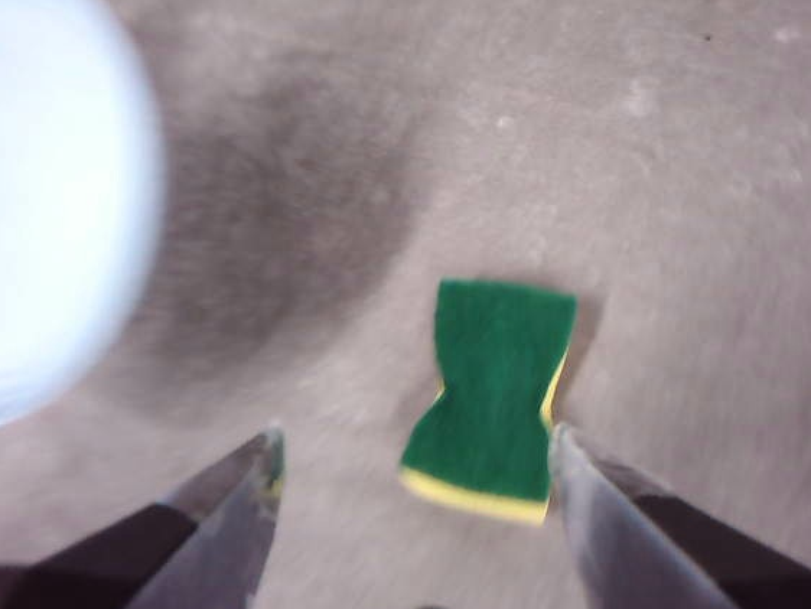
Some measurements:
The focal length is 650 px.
Does the direction the gripper faces take it within 4 cm of the sponge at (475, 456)? Reply YES or NO.

NO.

Approach-axis distance from fingertips to the sponge, please. (Unit: cm) Leave out the unit.

12.6

